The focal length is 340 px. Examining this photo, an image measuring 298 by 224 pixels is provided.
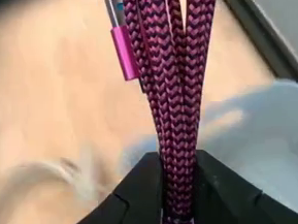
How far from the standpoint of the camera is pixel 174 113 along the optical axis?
0.291ft

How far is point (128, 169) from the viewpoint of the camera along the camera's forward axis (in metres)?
0.233

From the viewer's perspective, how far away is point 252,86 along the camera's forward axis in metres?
0.322

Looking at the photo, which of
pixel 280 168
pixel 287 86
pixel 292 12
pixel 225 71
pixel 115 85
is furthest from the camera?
pixel 292 12

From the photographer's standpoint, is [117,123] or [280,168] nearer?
[280,168]

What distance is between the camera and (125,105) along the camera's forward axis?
35.4 cm

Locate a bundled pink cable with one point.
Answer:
[172, 33]

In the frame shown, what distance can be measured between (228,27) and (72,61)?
188 mm

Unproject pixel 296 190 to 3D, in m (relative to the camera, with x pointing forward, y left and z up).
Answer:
(0.264, -0.115, -0.061)

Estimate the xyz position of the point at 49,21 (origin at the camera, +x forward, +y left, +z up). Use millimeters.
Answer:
(459, 140, 126)

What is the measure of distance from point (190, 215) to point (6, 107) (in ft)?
1.186

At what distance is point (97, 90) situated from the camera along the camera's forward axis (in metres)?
0.375

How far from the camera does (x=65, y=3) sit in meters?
0.467

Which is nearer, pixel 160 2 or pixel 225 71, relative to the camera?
pixel 160 2

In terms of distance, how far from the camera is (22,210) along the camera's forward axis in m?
0.329

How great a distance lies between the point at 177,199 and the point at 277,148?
0.210m

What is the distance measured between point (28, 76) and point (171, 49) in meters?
0.369

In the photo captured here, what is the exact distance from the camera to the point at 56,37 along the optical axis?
43.8cm
